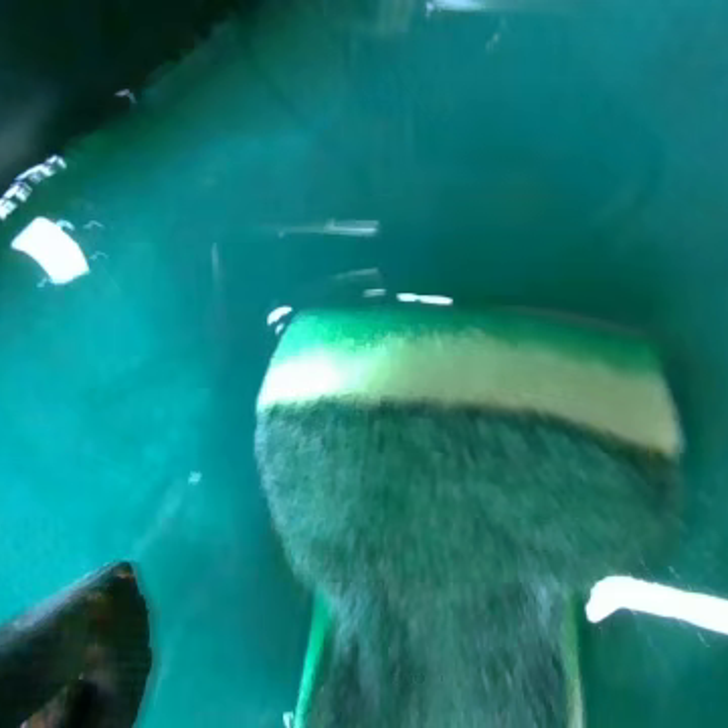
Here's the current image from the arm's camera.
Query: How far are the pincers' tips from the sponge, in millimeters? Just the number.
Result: 29
